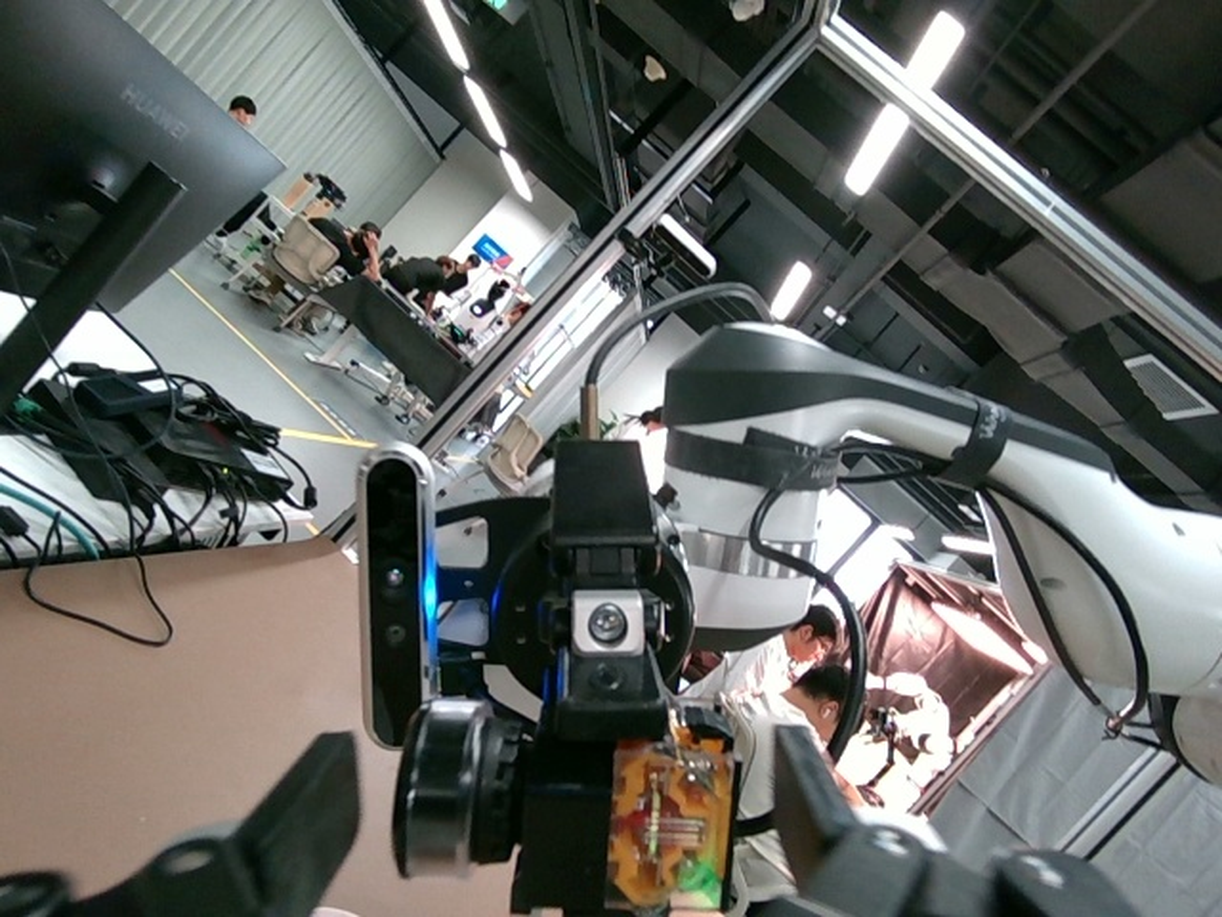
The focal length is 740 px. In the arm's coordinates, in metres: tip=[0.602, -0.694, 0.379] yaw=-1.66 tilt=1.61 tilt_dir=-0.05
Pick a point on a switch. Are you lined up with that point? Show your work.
Switch: at (669, 833)
Spot straight below the gripper: (570, 746)
Error right in the image ≈ 0.029 m
Error up in the image ≈ -0.001 m
Image right, in the arm's axes = (cos(yaw), sin(yaw)) = (cos(-1.66), sin(-1.66)) = (-0.089, -0.996)
Image up, in the arm's axes = (-sin(yaw), cos(yaw)) = (0.996, -0.089)
Move = error right × image right + error up × image up = 0.029 × (-0.089, -0.996) + (-0.001) × (0.996, -0.089) = (-0.004, -0.029) m
Target = tip + move = (0.602, -0.694) + (-0.004, -0.029) = (0.598, -0.723) m
Length of the move = √((-0.004)² + (-0.029)²) = 0.029 m
Lined up (within 0.02 m)? 0.029 ≥ 0.02, so no
